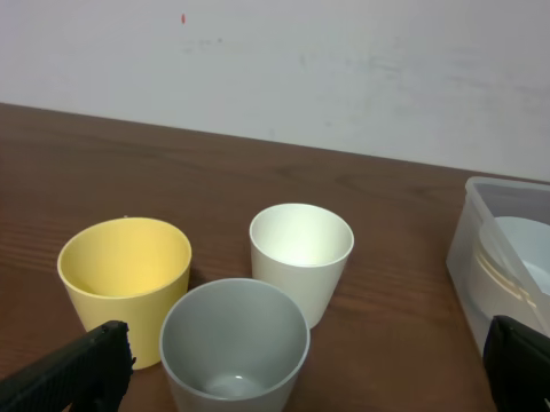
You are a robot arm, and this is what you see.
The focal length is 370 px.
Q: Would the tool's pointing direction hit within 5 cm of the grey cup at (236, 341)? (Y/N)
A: N
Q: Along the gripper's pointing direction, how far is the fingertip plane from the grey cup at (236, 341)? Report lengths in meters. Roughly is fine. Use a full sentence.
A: For the fingertips to be even with the grey cup at (236, 341), the arm must advance 0.11 m.
